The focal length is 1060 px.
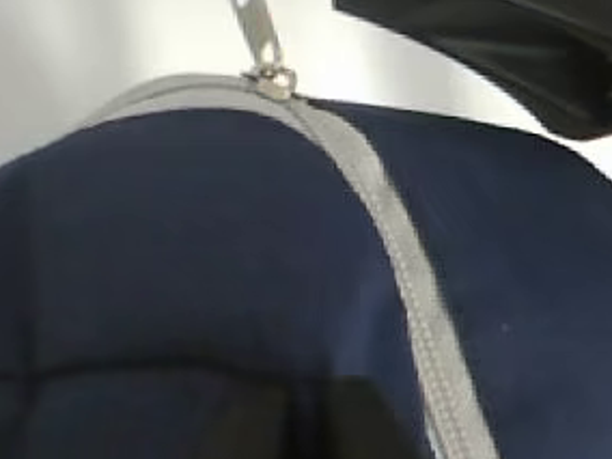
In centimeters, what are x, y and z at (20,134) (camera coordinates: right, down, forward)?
(-8.0, -2.7, 29.6)

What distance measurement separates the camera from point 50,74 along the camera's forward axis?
30.5cm

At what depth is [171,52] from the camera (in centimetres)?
33.8

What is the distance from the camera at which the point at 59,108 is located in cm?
30.6

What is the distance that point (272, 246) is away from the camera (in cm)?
13.3

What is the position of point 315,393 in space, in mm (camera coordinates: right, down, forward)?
(1, 18, 114)

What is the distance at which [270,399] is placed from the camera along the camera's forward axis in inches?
4.33

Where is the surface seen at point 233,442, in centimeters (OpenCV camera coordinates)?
(-0.7, 2.0, 9.9)

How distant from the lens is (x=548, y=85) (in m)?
0.215

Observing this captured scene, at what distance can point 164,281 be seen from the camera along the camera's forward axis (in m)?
0.135

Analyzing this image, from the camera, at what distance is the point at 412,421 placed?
12.7cm

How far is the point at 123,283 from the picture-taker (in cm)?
13.9
